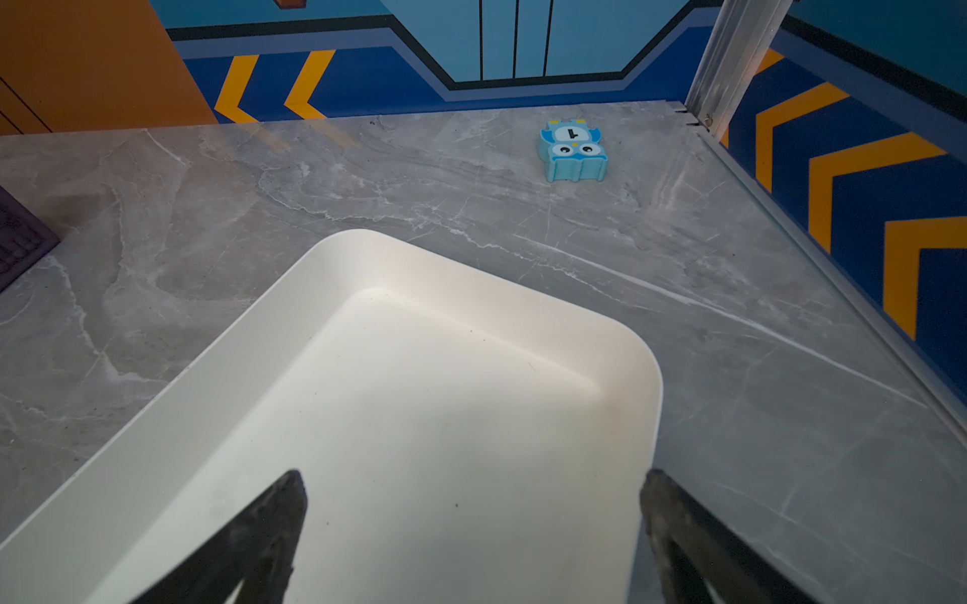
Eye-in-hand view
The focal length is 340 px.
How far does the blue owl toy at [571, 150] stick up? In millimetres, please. around 19mm
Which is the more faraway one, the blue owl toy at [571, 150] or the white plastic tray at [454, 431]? the blue owl toy
